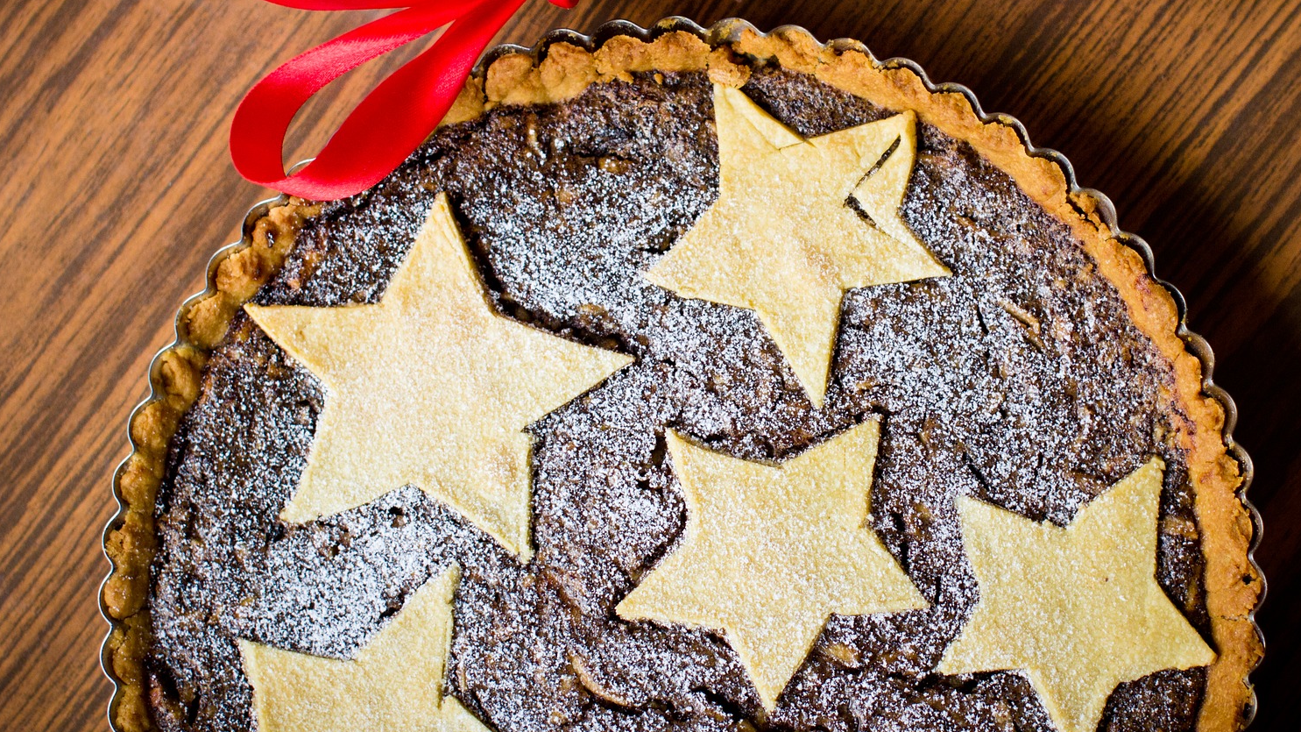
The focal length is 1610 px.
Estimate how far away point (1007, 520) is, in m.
0.372
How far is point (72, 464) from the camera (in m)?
0.401
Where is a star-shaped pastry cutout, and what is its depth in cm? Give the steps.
Position in the image: (432, 389)
Opposite edges: (247, 312), (630, 362)
Span in pixels = √((630 − 247)² + (362 − 312)²) = 386 px
Actual span ≈ 8.9 cm
Distance from the camera = focal length × actual span ÷ span in pixels = 1610 × 8.9 ÷ 386 = 37.1 cm
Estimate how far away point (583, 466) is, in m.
0.378
